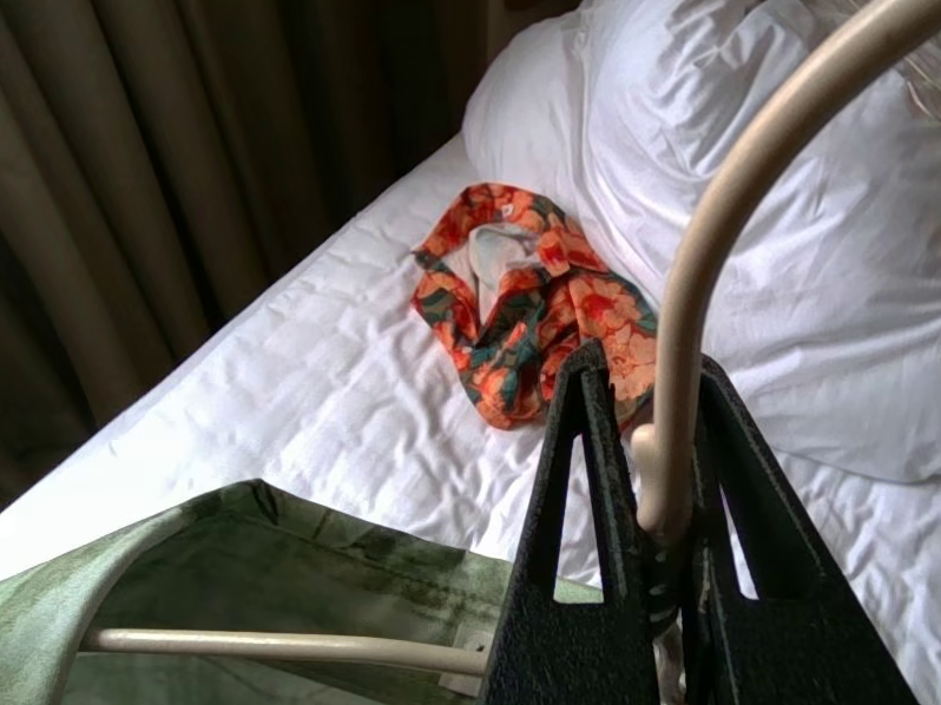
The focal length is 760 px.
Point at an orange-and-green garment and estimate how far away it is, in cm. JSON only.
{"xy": [532, 298], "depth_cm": 88.1}
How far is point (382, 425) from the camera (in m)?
0.886
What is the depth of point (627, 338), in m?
0.863
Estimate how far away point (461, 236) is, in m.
1.059
